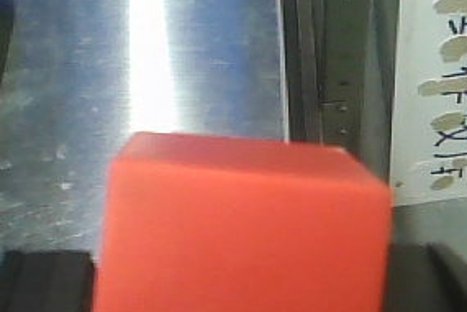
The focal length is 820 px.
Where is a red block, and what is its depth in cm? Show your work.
Pixel: (240, 286)
Opposite edges: (97, 281), (379, 310)
Size in pixels = sqrt((379 - 97)^2 + (310 - 281)^2) = 283 px
True size ≈ 3.1 cm
Depth = focal length * true size / size in pixels = 820 * 3.1 / 283 = 9.0 cm
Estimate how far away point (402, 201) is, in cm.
115.5
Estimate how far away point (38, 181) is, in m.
0.337
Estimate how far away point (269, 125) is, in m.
0.341
